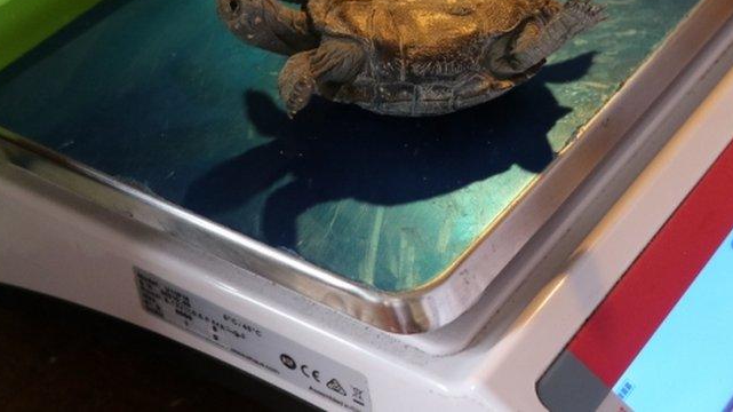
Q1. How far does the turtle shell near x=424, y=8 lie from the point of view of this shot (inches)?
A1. approx. 17.9 inches

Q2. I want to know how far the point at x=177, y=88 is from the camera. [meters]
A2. approx. 0.480 meters

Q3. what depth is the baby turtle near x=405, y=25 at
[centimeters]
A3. approx. 44.9 centimeters

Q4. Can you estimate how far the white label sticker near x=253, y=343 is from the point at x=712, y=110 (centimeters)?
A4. approx. 14.9 centimeters

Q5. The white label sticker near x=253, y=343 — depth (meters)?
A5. approx. 0.457 meters

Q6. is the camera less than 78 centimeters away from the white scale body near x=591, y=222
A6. yep

